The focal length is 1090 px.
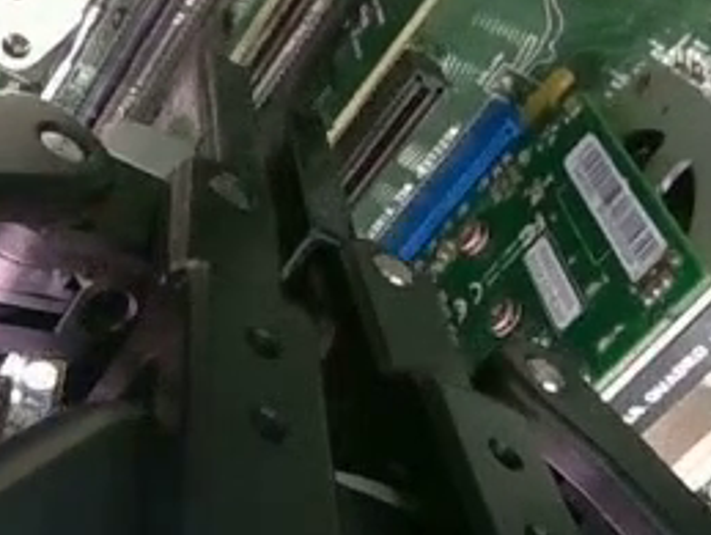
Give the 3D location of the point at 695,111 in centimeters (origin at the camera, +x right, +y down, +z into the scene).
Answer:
(5.0, -2.4, 17.2)

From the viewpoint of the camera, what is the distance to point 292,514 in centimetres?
7.9

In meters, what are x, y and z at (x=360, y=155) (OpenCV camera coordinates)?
(0.001, -0.022, 0.213)

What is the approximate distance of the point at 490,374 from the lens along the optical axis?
0.419 feet

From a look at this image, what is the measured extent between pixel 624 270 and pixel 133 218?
0.078m

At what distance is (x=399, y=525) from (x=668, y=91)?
0.107 metres

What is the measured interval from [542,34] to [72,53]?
87 millimetres

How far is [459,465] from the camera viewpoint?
3.84 inches

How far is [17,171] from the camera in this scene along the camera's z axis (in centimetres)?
10.4

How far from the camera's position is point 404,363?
0.378ft

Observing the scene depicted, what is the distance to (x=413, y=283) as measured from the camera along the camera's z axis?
13.6cm

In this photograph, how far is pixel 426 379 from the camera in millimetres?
110

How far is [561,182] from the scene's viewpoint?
0.188 metres

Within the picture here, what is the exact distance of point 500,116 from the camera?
20.8 cm

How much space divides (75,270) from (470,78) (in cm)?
11.6

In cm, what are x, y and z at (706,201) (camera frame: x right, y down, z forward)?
(4.9, -1.0, 16.3)
